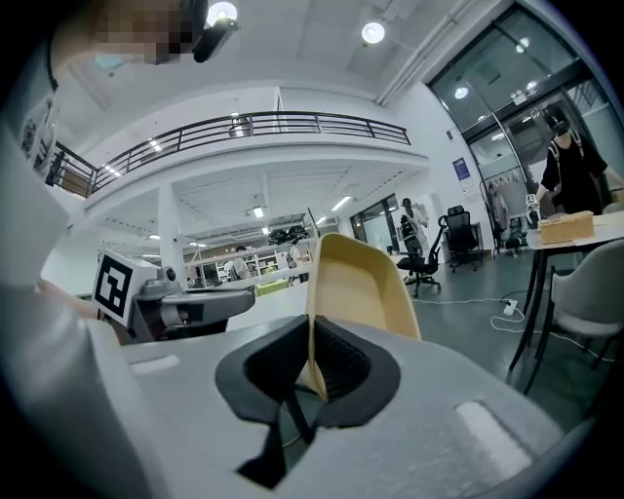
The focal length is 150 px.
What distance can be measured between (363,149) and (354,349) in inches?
118.39

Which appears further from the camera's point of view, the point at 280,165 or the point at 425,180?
the point at 425,180

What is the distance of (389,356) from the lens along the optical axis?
0.062 meters

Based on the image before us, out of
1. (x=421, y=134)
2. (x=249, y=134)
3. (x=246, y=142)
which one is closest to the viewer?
(x=246, y=142)

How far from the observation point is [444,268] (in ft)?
7.611

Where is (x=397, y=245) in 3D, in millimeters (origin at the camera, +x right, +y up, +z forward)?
(2999, -23, 4742)

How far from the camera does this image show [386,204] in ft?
15.824

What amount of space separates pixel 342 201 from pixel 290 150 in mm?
2557

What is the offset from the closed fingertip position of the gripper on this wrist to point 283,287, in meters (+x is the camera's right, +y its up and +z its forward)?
(-0.558, -0.825, 2.779)

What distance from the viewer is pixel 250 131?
6.677 ft

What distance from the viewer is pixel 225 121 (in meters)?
2.034

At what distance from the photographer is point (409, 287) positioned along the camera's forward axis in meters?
2.061

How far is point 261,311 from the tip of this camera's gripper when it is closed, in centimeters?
65.5

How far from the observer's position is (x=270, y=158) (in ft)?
6.291

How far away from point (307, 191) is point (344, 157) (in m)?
1.679

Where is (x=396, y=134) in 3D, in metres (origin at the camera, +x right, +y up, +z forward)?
(2.163, 2.790, 2.953)

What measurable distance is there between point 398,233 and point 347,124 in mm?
3094

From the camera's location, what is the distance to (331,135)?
2.111 metres

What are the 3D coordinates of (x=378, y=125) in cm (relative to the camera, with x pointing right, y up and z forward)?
(163.4, 289.2, 282.9)

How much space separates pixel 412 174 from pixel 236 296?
4670mm

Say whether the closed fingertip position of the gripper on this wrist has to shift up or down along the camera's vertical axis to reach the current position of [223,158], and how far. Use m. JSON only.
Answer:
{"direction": "up", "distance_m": 1.285}

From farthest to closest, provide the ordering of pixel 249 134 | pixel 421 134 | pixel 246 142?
pixel 421 134 > pixel 249 134 > pixel 246 142

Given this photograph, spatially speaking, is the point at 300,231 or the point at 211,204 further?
the point at 211,204

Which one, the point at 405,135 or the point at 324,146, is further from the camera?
the point at 405,135

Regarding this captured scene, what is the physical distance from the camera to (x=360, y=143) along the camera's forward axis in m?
2.231

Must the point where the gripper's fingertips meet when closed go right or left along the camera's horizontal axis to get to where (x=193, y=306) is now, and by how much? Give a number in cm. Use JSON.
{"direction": "left", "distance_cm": 12.1}

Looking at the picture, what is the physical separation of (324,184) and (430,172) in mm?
2710
